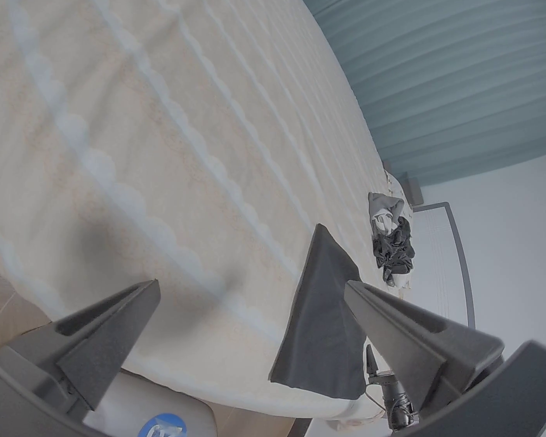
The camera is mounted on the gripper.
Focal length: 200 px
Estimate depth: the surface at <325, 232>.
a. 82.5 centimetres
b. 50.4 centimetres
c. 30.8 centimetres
c
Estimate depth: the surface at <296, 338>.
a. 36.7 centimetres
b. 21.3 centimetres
b
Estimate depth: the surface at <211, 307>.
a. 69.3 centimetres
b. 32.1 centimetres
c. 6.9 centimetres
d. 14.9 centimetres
d
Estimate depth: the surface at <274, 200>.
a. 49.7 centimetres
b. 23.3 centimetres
b
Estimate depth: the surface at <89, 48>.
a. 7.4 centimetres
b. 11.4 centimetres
a
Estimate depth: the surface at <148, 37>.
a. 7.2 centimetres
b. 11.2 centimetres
b
